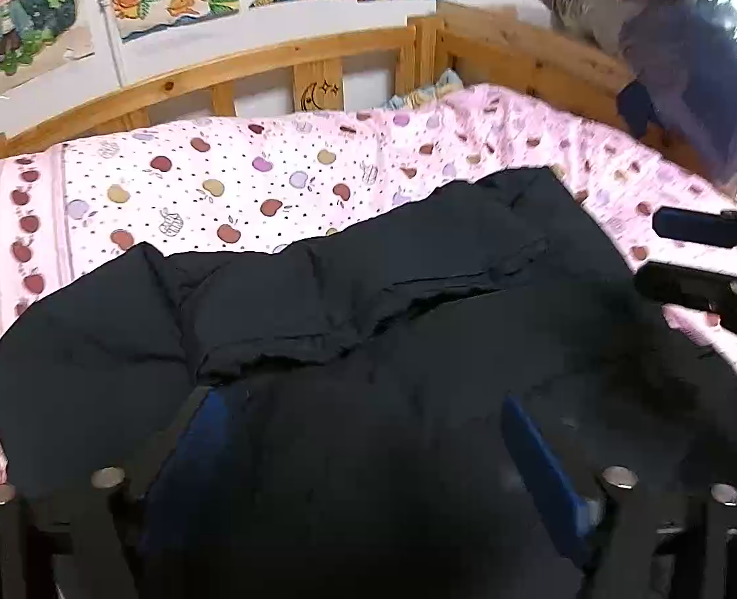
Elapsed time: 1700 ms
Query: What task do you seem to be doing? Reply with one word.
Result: Folding
Query: Please tell me the depth of the dark garment @ 371,353 as seen from the camera. I need it in inches.
Result: 8.6 inches
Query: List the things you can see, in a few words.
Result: Black garment, patterned bedding, wooden bed frame, grippers, wall pictures
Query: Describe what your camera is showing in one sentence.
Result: A black garment is spread over a bed with pink apple-patterned bedding and a wooden frame, with dark gripper fingers with blue pads in the foreground and more gripper parts at the right.
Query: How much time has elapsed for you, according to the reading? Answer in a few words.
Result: 1700 ms
